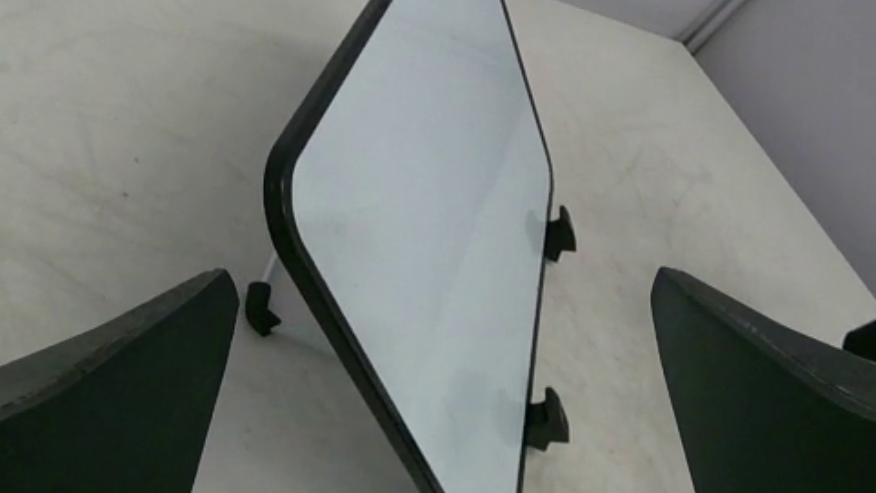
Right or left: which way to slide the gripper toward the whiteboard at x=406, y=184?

Easy: left.

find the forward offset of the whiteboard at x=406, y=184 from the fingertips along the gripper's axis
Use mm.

73 mm along the approach axis.

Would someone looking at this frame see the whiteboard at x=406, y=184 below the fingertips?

No.

